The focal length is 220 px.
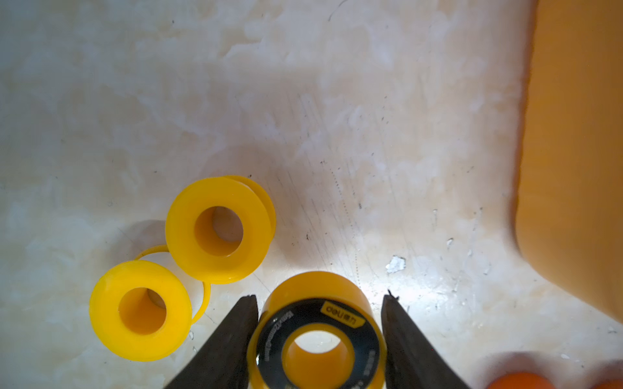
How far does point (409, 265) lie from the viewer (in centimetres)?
15.0

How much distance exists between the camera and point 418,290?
151 mm

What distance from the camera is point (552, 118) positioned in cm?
12.3

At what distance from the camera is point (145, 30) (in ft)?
0.430

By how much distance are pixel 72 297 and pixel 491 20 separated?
12.62 inches

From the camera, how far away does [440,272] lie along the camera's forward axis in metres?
0.151

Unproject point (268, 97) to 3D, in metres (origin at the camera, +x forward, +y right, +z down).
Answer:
(0.137, -0.028, -0.053)

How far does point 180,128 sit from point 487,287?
230 mm

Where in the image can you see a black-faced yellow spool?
[318, 336]

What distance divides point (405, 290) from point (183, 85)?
0.630 ft

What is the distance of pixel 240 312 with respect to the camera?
8.2 centimetres

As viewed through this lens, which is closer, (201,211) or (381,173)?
(201,211)

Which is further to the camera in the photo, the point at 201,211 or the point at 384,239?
the point at 384,239

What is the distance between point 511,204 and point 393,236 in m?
0.083

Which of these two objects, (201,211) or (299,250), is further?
(299,250)

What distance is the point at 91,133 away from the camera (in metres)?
0.136

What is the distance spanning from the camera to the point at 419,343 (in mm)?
68

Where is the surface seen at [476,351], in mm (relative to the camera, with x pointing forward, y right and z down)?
(157, 117, 111)
